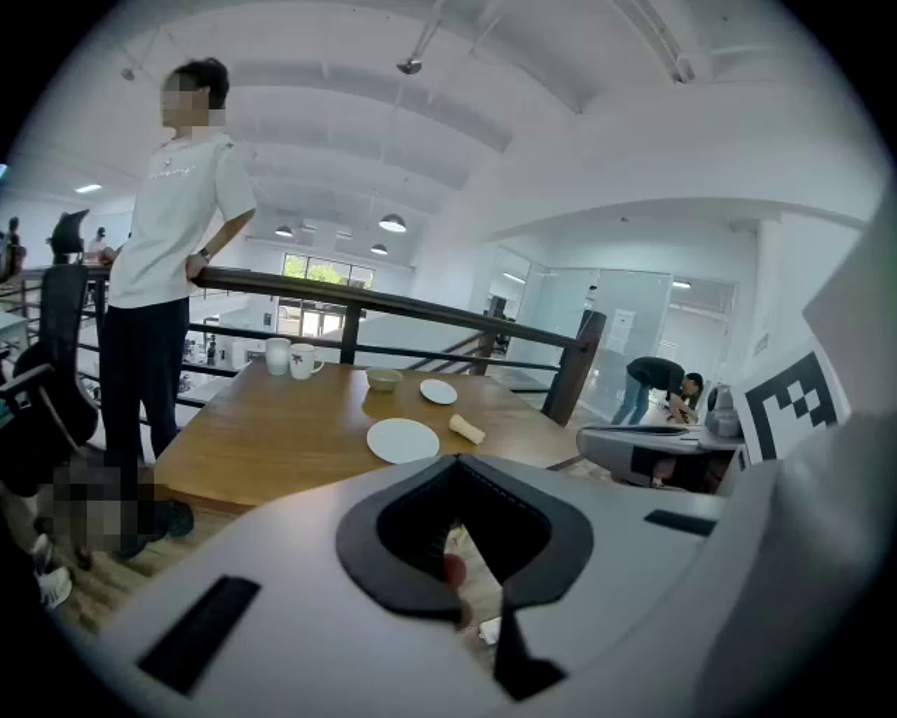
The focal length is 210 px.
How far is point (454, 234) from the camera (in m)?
3.51
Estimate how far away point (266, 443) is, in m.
0.29
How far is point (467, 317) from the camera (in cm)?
96.1
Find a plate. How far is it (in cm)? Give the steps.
Position in the image: (404, 439)
Edge pixels: (367, 441), (439, 441)
Size in the image = 439 − 367 = 72 px
Real size ≈ 15.1 cm
Distance = focal length × real size ÷ size in the image = 210 × 15.1 ÷ 72 = 44.0 cm
